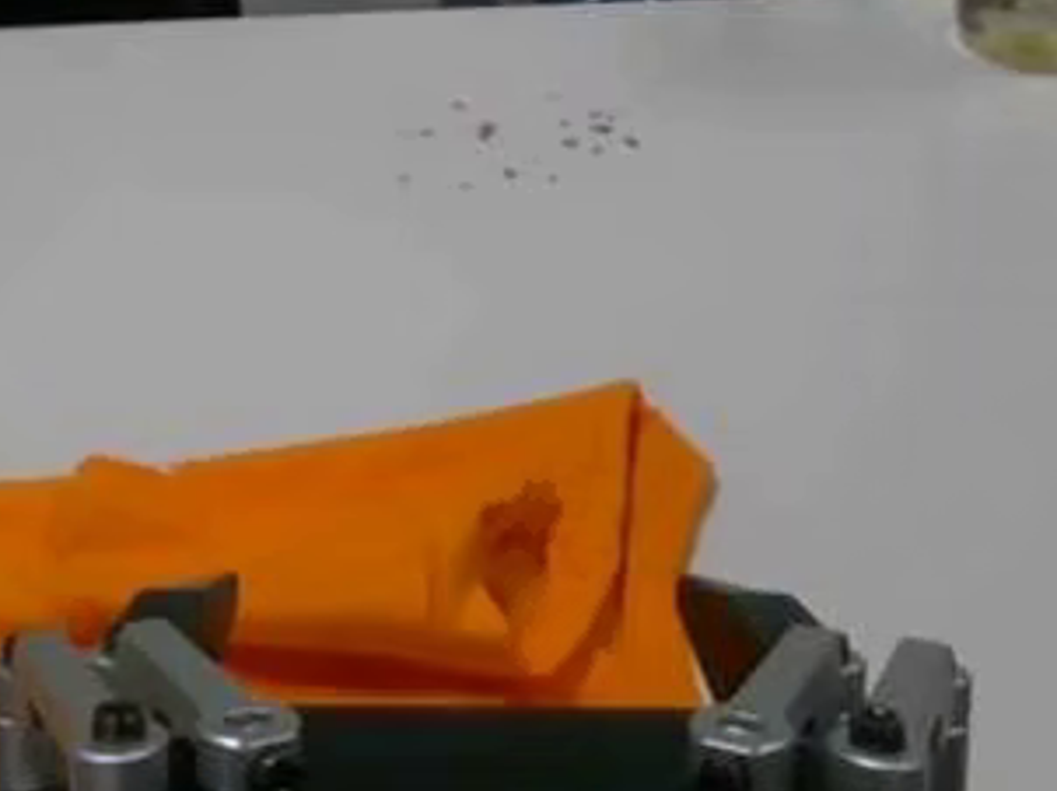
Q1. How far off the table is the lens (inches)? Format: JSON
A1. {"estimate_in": 10.5}

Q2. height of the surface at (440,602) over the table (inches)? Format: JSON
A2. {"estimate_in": 0.7}

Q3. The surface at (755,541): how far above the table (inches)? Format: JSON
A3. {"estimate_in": 0.0}

